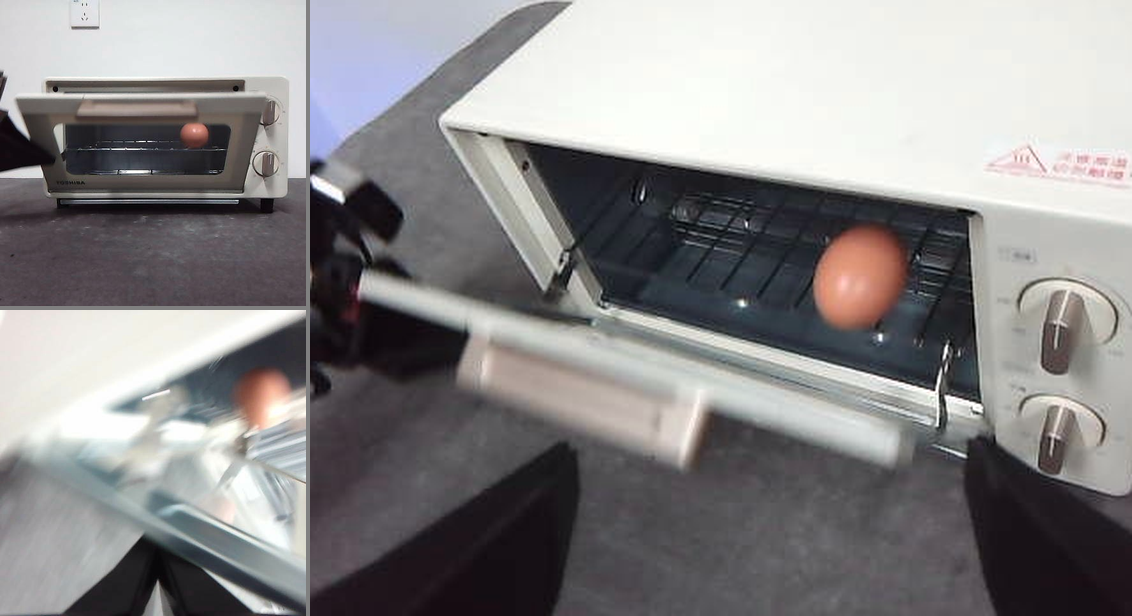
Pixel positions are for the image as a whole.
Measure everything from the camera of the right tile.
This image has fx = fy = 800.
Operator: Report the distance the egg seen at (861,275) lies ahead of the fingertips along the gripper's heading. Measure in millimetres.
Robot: around 259 millimetres
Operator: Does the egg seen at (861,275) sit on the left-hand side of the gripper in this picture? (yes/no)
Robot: no
